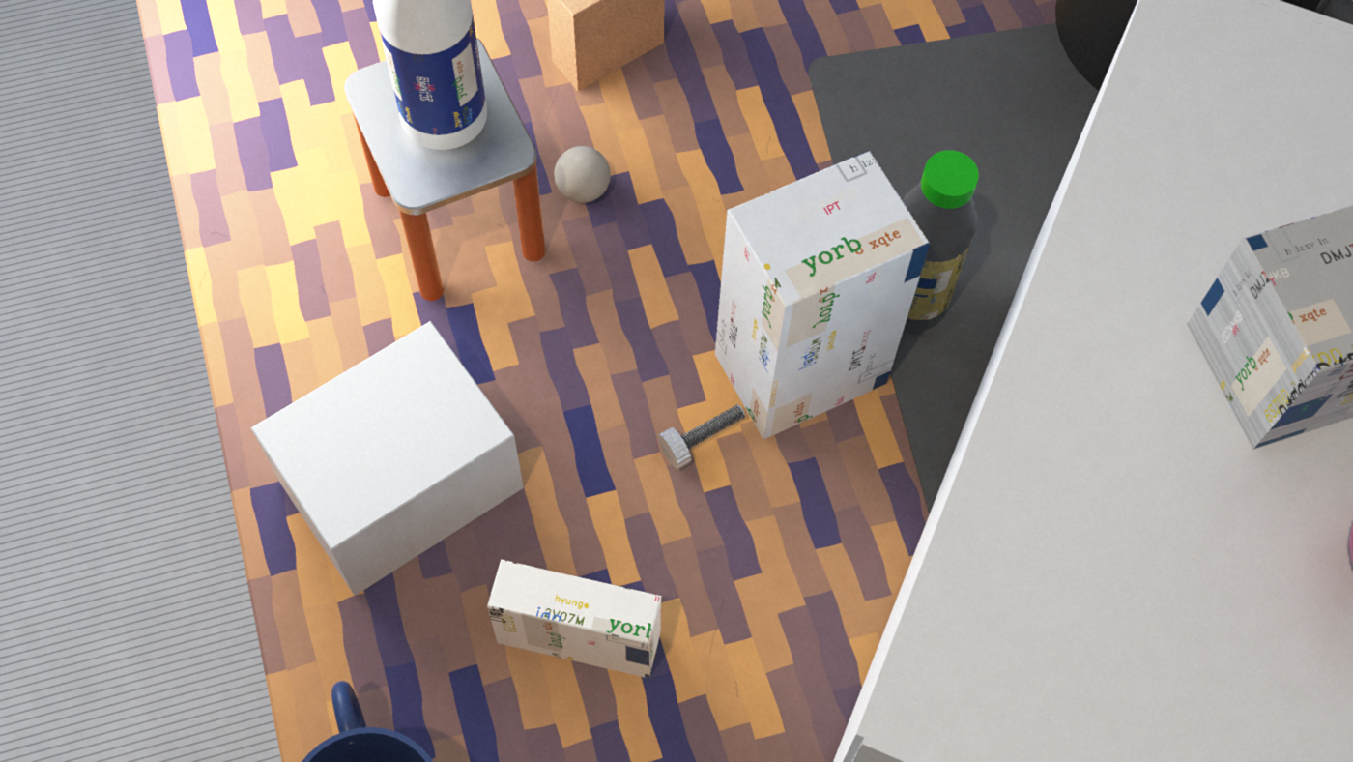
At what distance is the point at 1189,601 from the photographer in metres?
0.67

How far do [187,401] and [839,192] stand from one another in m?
1.08

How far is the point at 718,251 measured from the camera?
104.7 cm

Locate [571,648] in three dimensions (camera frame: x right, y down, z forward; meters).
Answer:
(-0.058, 0.149, 0.905)

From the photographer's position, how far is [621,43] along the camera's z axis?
108.5cm

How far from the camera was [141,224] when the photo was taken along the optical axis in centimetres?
184.0

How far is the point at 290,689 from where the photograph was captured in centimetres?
91.8

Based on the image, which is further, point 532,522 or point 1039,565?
point 532,522

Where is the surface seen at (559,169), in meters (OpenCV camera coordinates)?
(-0.075, -0.135, 1.038)

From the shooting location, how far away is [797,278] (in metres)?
0.84

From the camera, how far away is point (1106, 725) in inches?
25.33

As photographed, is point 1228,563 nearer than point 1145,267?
Yes

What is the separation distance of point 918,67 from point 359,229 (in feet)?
1.29

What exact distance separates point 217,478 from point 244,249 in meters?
0.72

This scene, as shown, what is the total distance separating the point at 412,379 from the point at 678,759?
25.9 cm

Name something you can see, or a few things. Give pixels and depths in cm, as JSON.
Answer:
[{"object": "box", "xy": [816, 292], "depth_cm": 84.0}, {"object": "ball", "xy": [582, 174], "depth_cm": 103.1}]

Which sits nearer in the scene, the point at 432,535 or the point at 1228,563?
the point at 1228,563

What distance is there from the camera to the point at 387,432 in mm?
901
